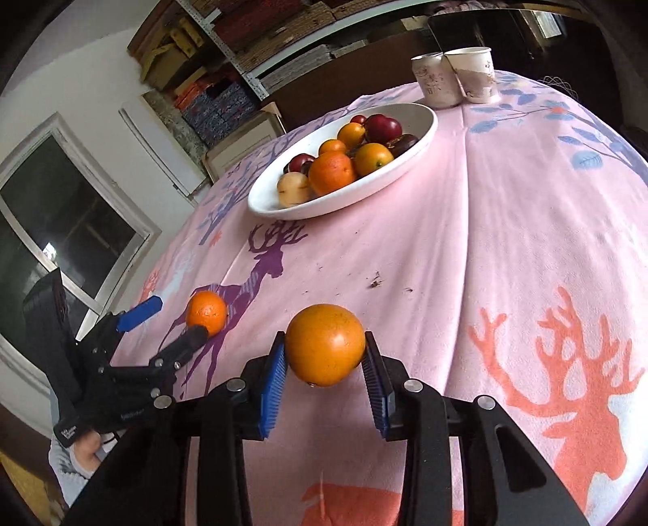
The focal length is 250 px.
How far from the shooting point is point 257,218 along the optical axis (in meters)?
0.337

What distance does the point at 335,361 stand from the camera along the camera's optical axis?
0.099 m

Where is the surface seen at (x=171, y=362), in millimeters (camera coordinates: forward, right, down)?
(140, -106, 59)

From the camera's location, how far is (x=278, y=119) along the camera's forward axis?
108.2 cm

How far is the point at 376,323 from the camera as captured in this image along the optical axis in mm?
146

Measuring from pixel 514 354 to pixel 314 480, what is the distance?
0.119m

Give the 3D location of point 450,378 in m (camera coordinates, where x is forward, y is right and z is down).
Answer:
(0.102, 0.060, 0.049)

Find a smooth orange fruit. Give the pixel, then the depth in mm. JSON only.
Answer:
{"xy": [325, 345], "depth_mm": 99}

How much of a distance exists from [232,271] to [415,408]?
0.263 meters

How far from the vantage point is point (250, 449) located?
126mm

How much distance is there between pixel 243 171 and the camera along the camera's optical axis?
0.606m

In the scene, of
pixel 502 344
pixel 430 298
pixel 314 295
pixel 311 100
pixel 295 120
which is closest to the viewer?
pixel 502 344

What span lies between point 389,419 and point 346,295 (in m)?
0.112

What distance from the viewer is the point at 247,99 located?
113.5 centimetres

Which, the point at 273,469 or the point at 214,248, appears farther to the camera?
the point at 214,248

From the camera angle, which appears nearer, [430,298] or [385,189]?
[430,298]

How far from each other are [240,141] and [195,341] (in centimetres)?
140.2

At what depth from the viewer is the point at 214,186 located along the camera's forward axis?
0.693 m
